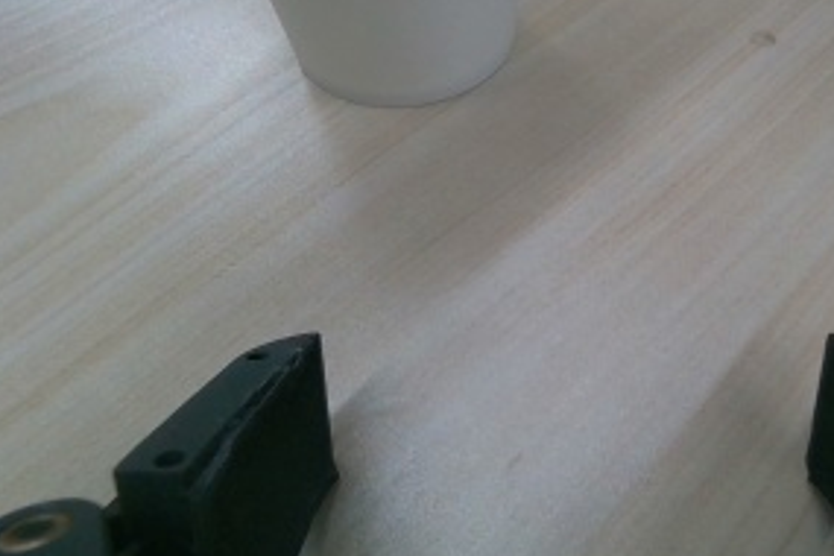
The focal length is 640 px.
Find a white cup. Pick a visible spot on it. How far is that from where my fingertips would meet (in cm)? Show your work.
Where the fingertips would meet: pixel (560, 373), depth: about 11.4 cm
White cup: pixel (399, 42), depth: about 12.9 cm
Forward = object depth - fingertip depth = 12.9 - 11.4 = 1.5 cm
Right of the fingertips: about -3.1 cm
Down from the fingertips: about -6.6 cm
Straight-line distance = sqrt(forward^2 + right^2 + down^2) = sqrt(1.5^2 + (-3.1)^2 + (-6.6)^2) = 7.4 cm
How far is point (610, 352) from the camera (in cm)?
11.4
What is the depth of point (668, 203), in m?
0.130
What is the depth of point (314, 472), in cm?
8.5
